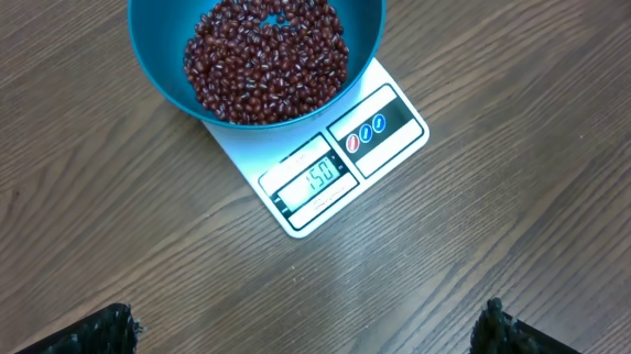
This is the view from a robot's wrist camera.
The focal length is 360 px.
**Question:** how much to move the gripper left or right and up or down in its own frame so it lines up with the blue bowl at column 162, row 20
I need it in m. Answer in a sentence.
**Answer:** The gripper should go 0.106 meters to the left and 0.076 meters up.

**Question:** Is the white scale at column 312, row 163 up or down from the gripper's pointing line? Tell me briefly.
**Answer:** You'd move down.

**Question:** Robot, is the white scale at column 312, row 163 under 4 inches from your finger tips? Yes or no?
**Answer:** No.

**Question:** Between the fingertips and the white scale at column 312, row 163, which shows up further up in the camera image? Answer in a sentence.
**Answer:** The white scale at column 312, row 163 is further up in the camera image.

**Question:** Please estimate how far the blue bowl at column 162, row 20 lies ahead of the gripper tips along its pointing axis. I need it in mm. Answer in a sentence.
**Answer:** In the gripper's forward direction, the gap from the tips to the blue bowl at column 162, row 20 measures 217 millimeters.

